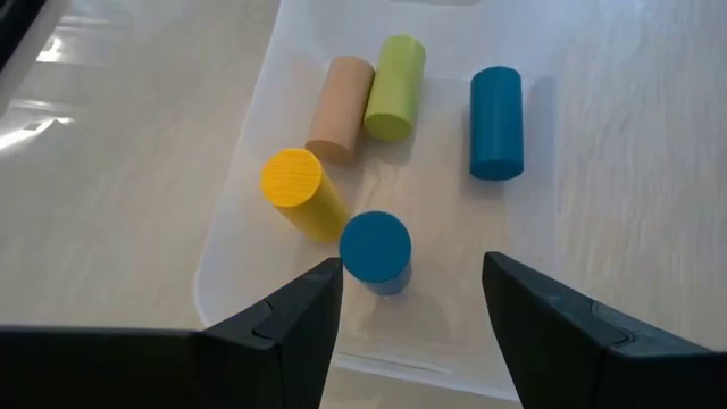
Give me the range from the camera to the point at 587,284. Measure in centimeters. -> Looks like 19.9 centimeters.
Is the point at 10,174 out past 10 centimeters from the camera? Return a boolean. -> True
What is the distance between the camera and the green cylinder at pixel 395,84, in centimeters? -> Its depth is about 21.2 centimeters.
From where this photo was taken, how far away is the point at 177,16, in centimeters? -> It's roughly 29.5 centimeters from the lens.
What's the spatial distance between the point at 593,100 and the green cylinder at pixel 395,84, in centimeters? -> About 13.2 centimeters, straight-line.
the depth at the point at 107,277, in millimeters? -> Around 226 millimeters.
